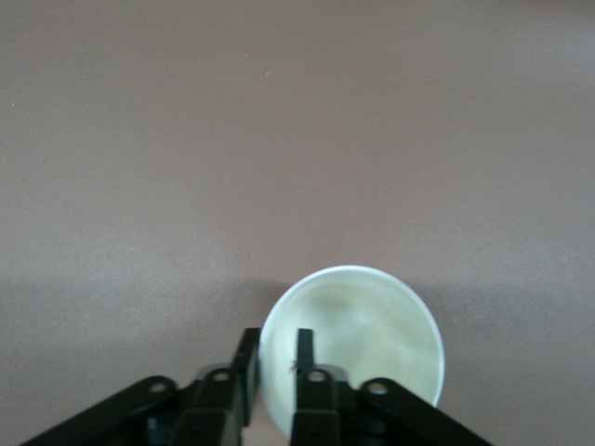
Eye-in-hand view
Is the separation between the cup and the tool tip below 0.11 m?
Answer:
yep
